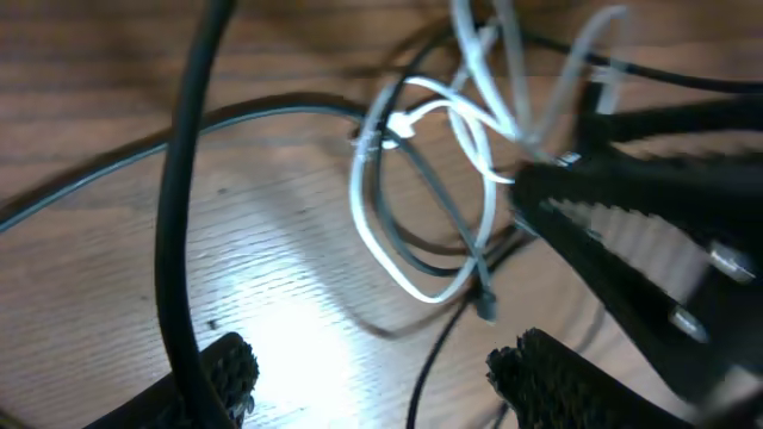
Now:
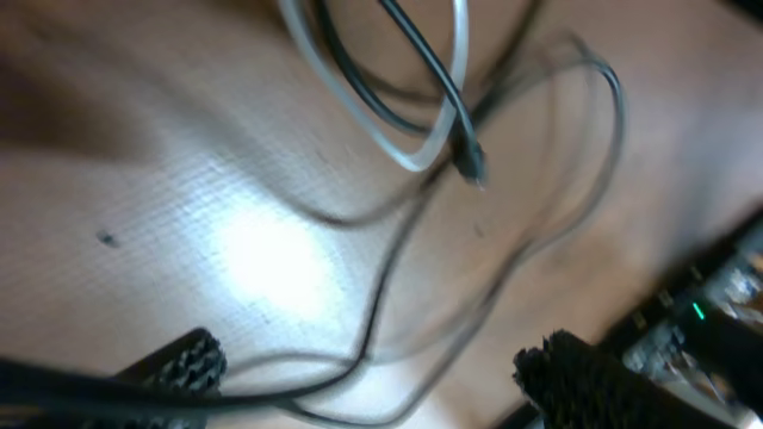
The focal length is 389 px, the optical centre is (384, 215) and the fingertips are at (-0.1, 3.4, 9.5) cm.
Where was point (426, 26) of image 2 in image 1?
[463, 203]
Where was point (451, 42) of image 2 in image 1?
[479, 214]
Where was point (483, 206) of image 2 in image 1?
[492, 338]
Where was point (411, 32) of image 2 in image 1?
[448, 210]
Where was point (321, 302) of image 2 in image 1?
[354, 401]
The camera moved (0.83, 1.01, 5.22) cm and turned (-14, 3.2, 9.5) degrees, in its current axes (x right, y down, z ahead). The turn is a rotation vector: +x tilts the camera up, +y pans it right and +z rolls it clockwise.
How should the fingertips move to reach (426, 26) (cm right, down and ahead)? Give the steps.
In image 1: (463, 203)
Lens distortion: small
With the camera's turn undone = (463, 203) rotated by (14, -3.2, -9.5) degrees = (432, 94)
Parallax in y = 94 - 26 = 68 px
Pixels from centre = 94 - 215 = -121 px
Depth = (focal length × move down - pixels from centre × move ahead) / parallax = (389 × 1.01 - (-121) × 5.22) / 68 = (392.89 - (-631.62)) / 68 = 1024.51 / 68 = 15.1 cm
Right of the camera = (x - centre x) × depth / focal length = (426 - 384) × 15.1 / 389 = 1.6 cm
Down from the camera = (y - centre y) × depth / focal length = (26 - 215) × 15.1 / 389 = -7.3 cm
Offset = (right, down, depth) - fingertips = (1.6, -7.3, 15.1) - (-0.1, 3.4, 9.5) = (1.7, -10.7, 5.6) cm
Would closing now pinch that exact spot? no
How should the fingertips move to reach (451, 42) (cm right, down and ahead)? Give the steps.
In image 1: (479, 214)
Lens distortion: small
With the camera's turn undone = (479, 214) rotated by (14, -3.2, -9.5) degrees = (450, 103)
Parallax in y = 103 - 42 = 61 px
Pixels from centre = 103 - 215 = -112 px
Depth = (focal length × move down - pixels from centre × move ahead) / parallax = (389 × 1.01 - (-112) × 5.22) / 61 = (392.89 - (-584.64)) / 61 = 977.53 / 61 = 16.0 cm
Right of the camera = (x - centre x) × depth / focal length = (451 - 384) × 16.0 / 389 = 2.8 cm
Down from the camera = (y - centre y) × depth / focal length = (42 - 215) × 16.0 / 389 = -7.1 cm
Offset = (right, down, depth) - fingertips = (2.8, -7.1, 16.0) - (-0.1, 3.4, 9.5) = (2.9, -10.5, 6.5) cm
Would closing now pinch that exact spot? no
